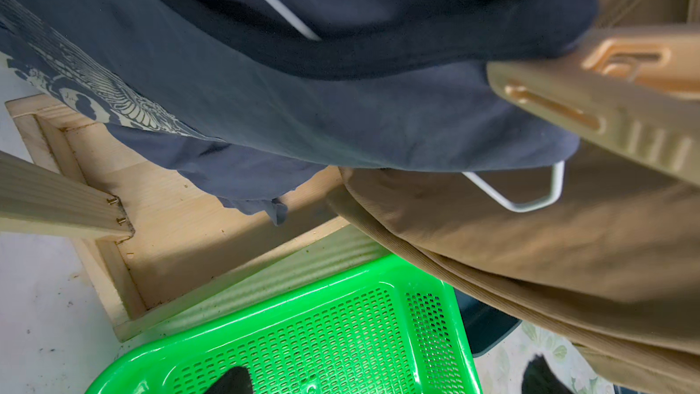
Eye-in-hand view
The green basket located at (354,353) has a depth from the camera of 40.5 cm.
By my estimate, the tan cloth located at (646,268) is 15.4 cm from the camera.
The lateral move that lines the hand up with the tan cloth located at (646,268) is 13.6 cm right.
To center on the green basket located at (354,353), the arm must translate left.
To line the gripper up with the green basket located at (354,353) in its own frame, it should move 4.0 cm left and 26.8 cm down.
